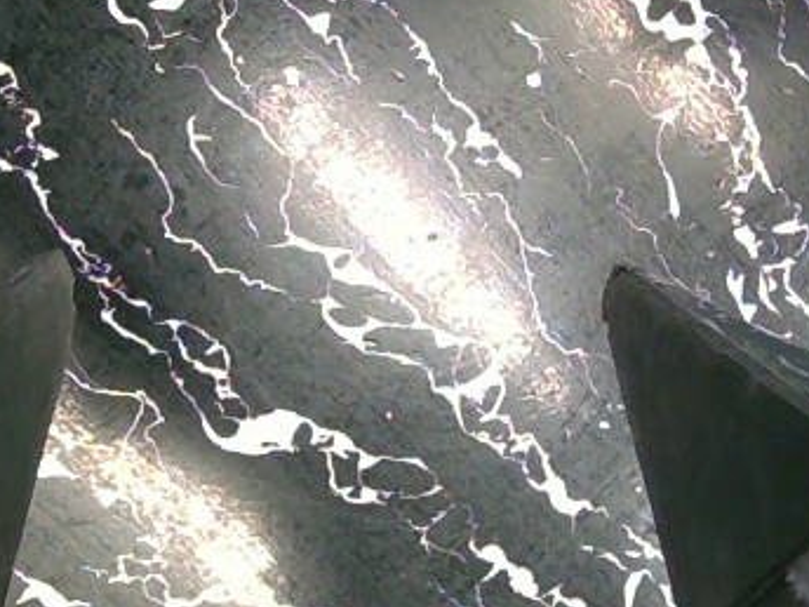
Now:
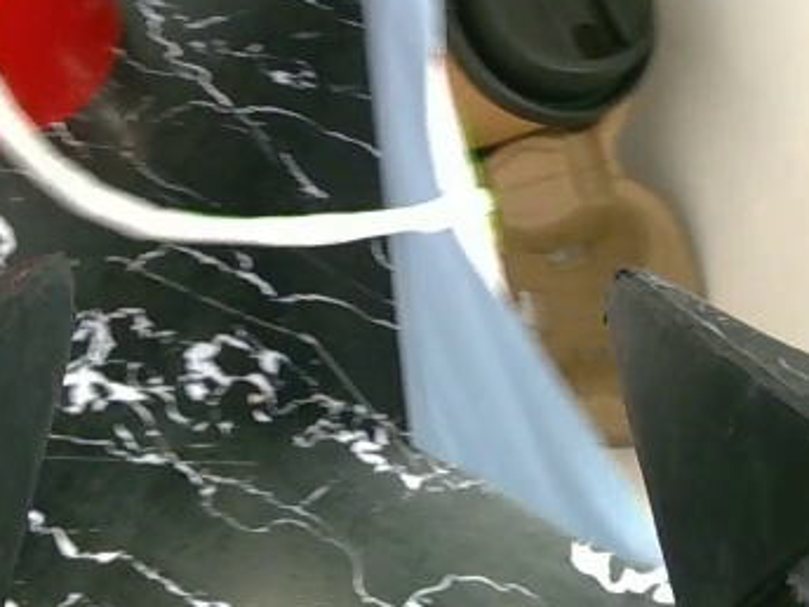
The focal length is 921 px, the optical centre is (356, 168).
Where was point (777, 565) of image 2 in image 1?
on the gripper
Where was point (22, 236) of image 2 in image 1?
out of view
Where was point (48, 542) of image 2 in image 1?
out of view
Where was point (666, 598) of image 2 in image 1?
[695, 59]
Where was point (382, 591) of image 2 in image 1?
out of view
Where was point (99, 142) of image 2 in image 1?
out of view
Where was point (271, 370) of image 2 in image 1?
out of view
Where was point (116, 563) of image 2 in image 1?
out of view
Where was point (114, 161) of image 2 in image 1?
out of view
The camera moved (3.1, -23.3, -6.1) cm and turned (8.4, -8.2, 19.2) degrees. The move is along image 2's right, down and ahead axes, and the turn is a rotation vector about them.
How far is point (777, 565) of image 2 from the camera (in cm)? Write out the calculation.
Match in image 1: it moves with the camera, so can't triangulate
Estimated depth ≈ 9.2 cm
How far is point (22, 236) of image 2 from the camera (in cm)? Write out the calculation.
Match in image 1: out of view, so can't triangulate
Estimated depth ≈ 41.1 cm
